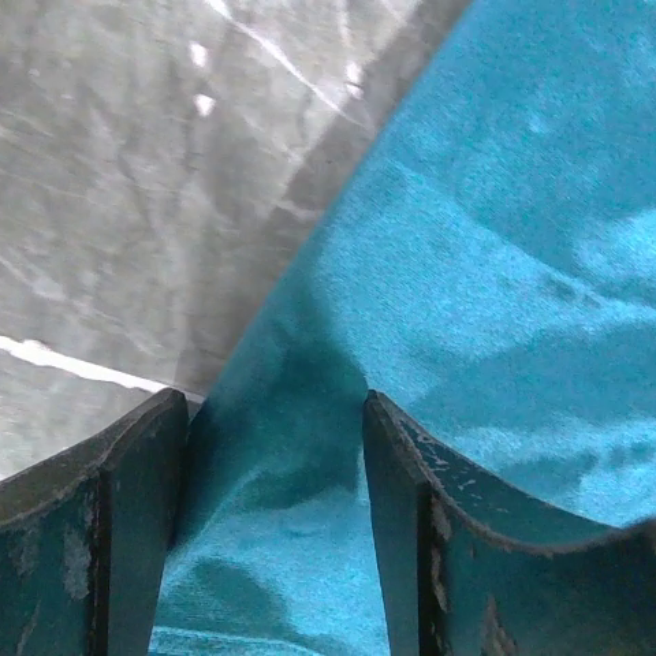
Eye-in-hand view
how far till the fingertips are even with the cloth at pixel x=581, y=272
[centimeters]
2.7 cm
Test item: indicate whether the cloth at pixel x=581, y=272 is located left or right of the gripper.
right
